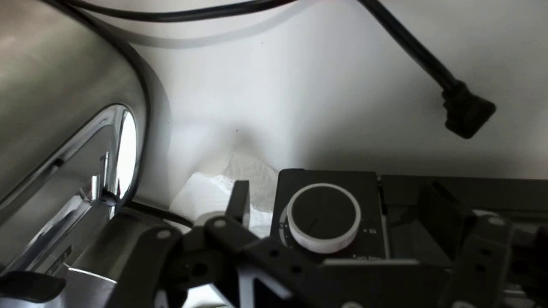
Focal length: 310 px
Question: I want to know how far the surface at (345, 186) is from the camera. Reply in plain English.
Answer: Around 8.4in.

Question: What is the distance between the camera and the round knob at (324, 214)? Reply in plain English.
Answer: 7.3in or so.

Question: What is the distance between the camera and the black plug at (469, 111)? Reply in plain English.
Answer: Depth: 7.1in.

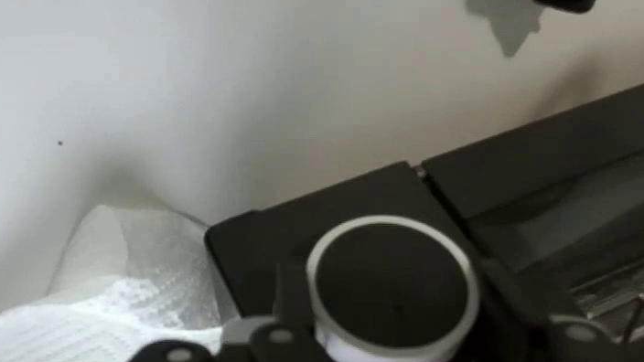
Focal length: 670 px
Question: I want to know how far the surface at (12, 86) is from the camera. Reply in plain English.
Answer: Around 6.5in.

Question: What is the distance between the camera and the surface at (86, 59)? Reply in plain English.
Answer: 6.7in or so.

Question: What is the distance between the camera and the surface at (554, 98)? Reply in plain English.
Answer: Depth: 10.7in.

